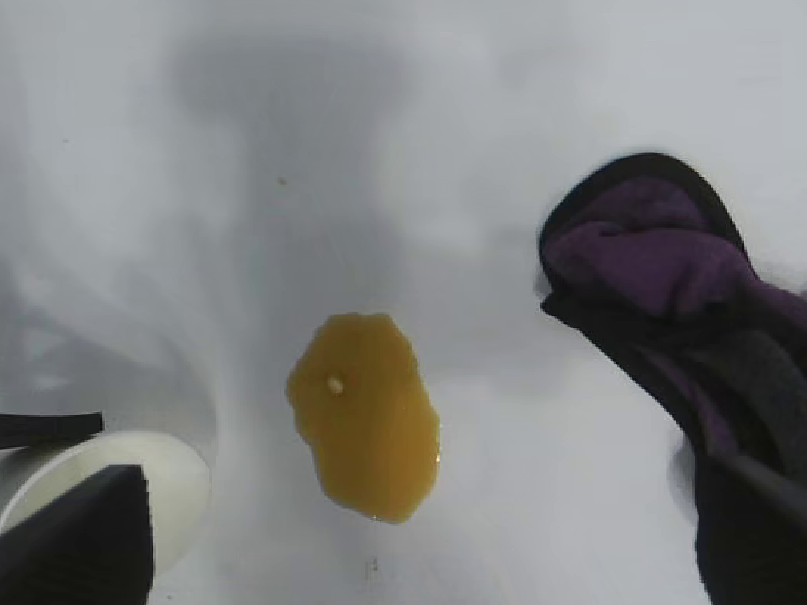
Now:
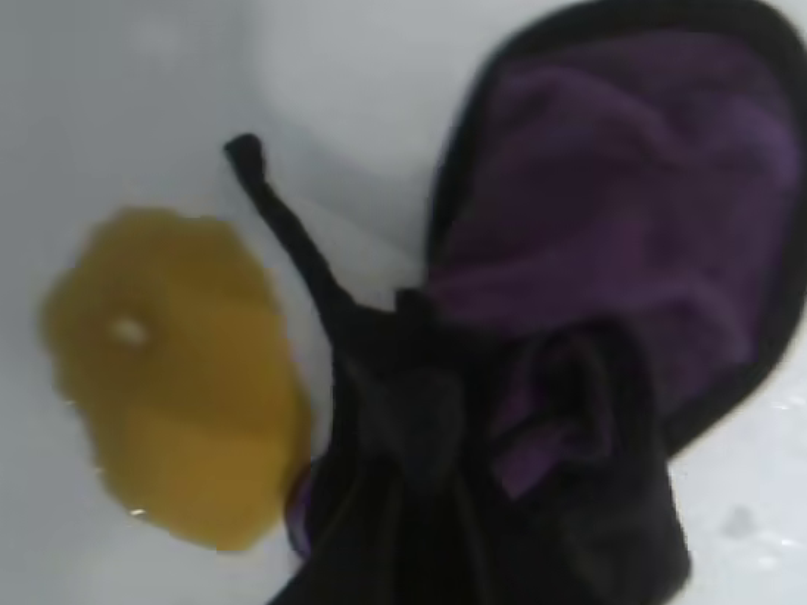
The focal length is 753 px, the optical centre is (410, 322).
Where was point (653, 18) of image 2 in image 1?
[607, 169]
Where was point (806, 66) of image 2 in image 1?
[697, 178]
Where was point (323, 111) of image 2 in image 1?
[438, 247]
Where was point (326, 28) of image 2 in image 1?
[435, 205]
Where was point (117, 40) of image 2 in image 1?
[331, 230]
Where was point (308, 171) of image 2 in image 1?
[434, 280]
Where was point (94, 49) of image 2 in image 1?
[320, 236]
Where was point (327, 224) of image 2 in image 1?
[447, 308]
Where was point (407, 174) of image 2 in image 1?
[487, 273]
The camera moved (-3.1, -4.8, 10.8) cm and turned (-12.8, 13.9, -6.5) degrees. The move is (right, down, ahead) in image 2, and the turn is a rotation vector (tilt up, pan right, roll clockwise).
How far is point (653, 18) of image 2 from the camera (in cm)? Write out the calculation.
Match in image 1: (607, 169)
Lens distortion: small
Corrected for the turn = (607, 169) rotated by (12.8, -13.9, 6.5) degrees = (453, 6)
Disparity in x = 453 - 653 = -200 px
Pixels from centre = 453 - 410 = 43 px
Depth = (focal length × move right - pixels from centre × move ahead) / disparity = (753 × (-3.1) - 43 × 10.8) / (-200) = (-2334.3 - 464.4) / (-200) = -2798.7 / (-200) = 14.0 cm
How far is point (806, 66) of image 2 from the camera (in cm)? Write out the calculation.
Match in image 1: (697, 178)
Lens distortion: small
Corrected for the turn = (697, 178) rotated by (12.8, -13.9, 6.5) degrees = (537, 32)
Disparity in x = 537 - 806 = -269 px
Pixels from centre = 537 - 410 = 127 px
Depth = (focal length × move right - pixels from centre × move ahead) / disparity = (753 × (-3.1) - 127 × 10.8) / (-269) = (-2334.3 - 1371.6) / (-269) = -3705.9 / (-269) = 13.8 cm
